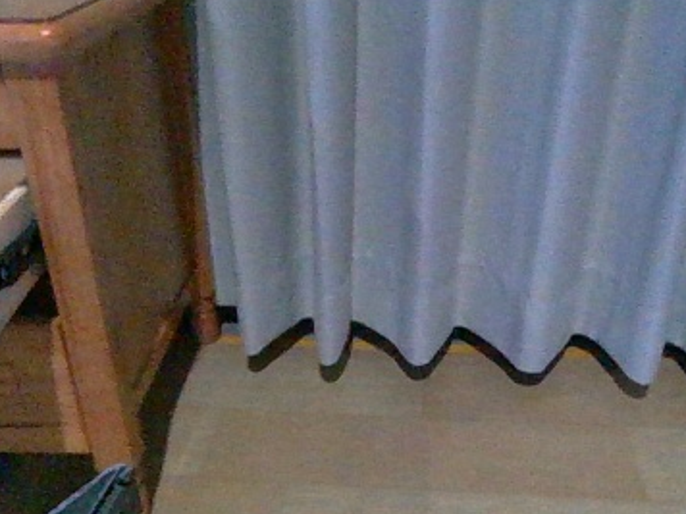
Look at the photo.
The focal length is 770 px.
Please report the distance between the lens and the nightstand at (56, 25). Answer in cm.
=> Around 55.2 centimeters.
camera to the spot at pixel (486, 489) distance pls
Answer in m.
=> I'd estimate 0.829 meters.
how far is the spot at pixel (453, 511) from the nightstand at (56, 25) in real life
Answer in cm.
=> It's about 59.3 centimeters.
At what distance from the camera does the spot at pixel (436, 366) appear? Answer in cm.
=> Roughly 104.0 centimeters from the viewpoint.
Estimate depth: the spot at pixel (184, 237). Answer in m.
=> The depth is 0.926 meters.
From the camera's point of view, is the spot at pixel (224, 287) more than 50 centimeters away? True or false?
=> True
